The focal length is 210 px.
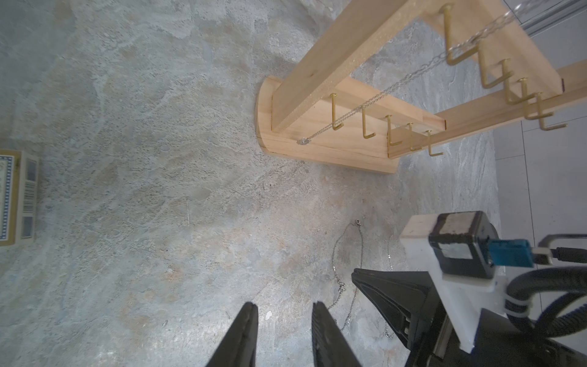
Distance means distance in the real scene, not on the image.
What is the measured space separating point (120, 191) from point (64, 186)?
0.034m

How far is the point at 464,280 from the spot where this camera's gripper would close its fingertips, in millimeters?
127

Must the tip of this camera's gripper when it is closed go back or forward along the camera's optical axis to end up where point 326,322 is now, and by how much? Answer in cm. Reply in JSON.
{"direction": "back", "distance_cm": 1.9}

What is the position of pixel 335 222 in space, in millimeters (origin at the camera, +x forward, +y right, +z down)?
(277, 68, 38)

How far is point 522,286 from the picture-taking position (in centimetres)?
12.5

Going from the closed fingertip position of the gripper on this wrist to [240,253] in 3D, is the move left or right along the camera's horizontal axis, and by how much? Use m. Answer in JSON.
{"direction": "left", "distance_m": 0.046}

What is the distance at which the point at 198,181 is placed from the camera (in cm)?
20.1

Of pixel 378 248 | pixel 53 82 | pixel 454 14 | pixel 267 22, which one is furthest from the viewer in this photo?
pixel 378 248

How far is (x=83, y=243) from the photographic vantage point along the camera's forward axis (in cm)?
15.7

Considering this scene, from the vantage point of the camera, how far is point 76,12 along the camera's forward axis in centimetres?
16.8

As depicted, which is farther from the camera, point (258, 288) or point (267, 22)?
point (267, 22)

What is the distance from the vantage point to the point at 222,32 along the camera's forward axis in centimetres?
22.6

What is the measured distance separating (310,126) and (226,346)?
0.753ft

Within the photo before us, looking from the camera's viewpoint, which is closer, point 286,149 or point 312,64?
point 312,64

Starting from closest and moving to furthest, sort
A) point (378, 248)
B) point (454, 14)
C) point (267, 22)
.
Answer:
point (454, 14), point (267, 22), point (378, 248)

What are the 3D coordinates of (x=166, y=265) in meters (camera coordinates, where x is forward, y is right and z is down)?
(0.182, -0.105, 0.060)

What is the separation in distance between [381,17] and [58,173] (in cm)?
24.0

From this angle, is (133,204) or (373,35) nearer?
(373,35)

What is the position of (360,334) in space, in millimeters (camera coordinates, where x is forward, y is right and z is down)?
(281, 104, 183)

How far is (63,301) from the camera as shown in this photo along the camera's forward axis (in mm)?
149

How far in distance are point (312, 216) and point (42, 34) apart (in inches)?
11.11

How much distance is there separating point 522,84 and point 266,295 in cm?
29.3

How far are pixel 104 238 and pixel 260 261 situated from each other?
5.37 inches

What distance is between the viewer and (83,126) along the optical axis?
16.4 centimetres

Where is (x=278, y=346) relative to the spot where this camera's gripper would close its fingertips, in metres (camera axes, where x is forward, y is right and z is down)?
(0.128, -0.007, 0.106)

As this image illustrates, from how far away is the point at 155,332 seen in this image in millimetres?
174

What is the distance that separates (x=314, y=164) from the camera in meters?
0.269
